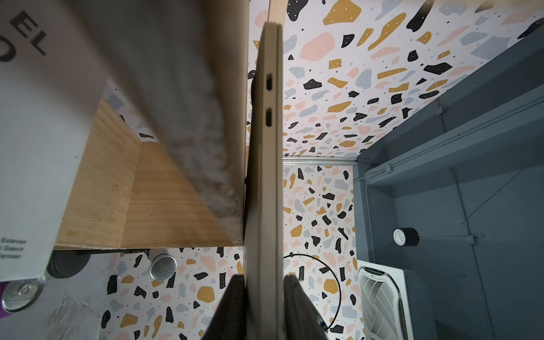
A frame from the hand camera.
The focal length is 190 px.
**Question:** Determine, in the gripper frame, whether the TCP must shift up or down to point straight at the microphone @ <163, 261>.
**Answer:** down

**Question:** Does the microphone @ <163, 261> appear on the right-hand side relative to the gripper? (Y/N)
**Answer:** N

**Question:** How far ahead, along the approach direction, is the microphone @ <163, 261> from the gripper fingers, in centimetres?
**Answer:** about 22.8 centimetres

